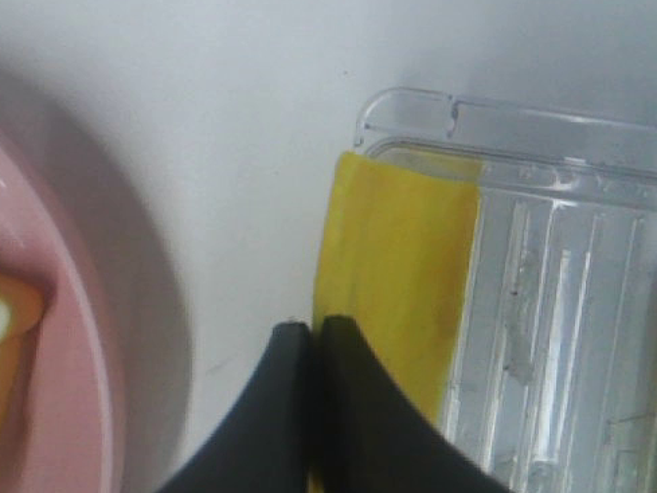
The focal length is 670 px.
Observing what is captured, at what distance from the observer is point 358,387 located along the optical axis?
0.09 metres

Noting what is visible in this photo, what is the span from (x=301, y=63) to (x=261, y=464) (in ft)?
0.44

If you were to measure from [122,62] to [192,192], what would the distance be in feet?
0.14

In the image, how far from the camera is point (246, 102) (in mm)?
188

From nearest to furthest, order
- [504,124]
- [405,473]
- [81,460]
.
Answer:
1. [405,473]
2. [504,124]
3. [81,460]

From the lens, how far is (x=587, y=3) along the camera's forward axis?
0.604 feet

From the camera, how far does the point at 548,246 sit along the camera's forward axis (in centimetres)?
19.2

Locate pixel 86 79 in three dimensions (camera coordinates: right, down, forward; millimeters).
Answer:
(-69, -48, 188)

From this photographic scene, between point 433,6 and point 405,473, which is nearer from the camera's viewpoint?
point 405,473

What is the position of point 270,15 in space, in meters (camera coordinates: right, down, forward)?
(-0.016, -0.065, 0.185)

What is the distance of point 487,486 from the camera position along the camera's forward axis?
0.07 m

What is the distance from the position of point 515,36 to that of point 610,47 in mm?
26

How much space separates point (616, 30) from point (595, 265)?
0.07 metres

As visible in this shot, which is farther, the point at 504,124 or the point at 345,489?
the point at 504,124

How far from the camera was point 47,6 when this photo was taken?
0.19 m

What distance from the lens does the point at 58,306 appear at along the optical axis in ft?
0.61

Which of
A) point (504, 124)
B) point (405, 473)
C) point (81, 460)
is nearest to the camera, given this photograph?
point (405, 473)

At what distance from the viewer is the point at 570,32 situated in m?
0.18

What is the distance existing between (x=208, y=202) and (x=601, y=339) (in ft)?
0.38

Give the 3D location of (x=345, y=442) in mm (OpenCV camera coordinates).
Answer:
(2, 24, 84)

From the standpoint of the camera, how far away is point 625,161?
0.14 metres

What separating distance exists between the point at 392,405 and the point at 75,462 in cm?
12.8
